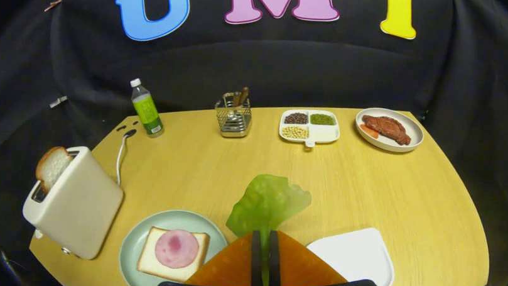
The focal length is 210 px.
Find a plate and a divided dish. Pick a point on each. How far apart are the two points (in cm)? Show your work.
Plate: pixel (134, 246), depth ≈ 27.3 cm
Divided dish: pixel (310, 127), depth ≈ 53.5 cm
Gap in the image plane ≈ 43.9 cm
Depth gap = 53.5 − 27.3 = 26.2 cm
Straight-line distance = √(gap in the image plane² + depth gap²) = √(43.9² + 26.2²) = 51.1 cm
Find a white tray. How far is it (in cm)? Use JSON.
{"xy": [356, 255], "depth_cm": 25.4}
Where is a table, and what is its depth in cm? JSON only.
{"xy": [363, 189], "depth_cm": 37.2}
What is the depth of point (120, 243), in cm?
29.5
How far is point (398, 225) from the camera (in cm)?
29.0
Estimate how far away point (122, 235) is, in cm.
31.2
